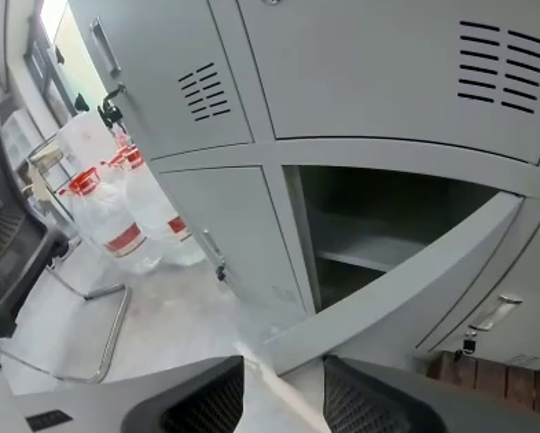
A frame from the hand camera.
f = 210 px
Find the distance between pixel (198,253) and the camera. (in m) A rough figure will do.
0.87 m
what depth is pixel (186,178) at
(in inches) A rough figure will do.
15 in
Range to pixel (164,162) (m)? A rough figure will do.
0.38 m
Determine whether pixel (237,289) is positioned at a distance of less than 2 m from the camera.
yes
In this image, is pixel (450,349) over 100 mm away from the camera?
yes
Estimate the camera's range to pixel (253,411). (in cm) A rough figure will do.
39 cm
